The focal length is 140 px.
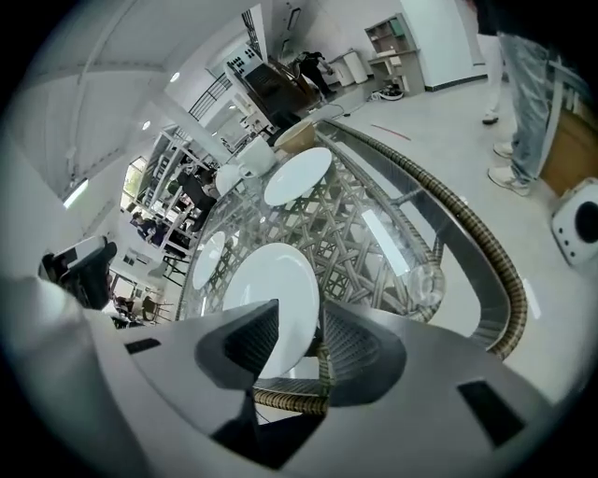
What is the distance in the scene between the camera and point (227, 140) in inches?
97.09

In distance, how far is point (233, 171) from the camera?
1.620m

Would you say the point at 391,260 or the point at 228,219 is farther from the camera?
the point at 228,219

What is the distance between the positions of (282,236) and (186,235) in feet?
13.230

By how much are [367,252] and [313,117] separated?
119.64 inches

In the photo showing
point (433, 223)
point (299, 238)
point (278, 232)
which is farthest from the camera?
point (278, 232)

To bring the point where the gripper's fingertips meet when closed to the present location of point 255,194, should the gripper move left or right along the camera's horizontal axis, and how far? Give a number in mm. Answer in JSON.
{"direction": "left", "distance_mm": 120}

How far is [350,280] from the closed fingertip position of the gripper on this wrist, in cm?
5.8

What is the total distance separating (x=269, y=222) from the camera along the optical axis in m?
0.260

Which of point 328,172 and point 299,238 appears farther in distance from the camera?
point 328,172

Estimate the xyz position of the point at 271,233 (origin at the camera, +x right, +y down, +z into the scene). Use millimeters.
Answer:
(-52, 0, 240)

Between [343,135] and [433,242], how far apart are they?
0.943 ft

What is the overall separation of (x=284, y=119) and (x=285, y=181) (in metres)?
1.886

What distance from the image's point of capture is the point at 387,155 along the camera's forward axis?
0.548 feet

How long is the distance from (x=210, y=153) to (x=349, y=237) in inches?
125.15

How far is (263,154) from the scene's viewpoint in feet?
1.179

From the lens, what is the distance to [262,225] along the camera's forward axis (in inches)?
10.64

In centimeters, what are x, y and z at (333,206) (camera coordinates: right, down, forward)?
(4.3, -3.7, 18.8)

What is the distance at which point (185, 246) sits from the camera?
303.3 cm

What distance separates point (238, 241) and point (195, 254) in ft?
0.976

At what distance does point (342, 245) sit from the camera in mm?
151

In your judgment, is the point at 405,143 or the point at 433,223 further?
the point at 405,143

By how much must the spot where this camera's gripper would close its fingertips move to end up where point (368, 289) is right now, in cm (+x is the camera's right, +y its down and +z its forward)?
(6.6, -0.3, 0.7)

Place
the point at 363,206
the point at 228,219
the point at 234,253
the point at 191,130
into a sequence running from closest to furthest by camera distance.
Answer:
the point at 363,206 → the point at 234,253 → the point at 228,219 → the point at 191,130

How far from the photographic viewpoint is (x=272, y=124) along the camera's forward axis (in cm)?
360.4

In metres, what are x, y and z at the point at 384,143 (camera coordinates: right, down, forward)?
(0.832, -0.915, 1.162)
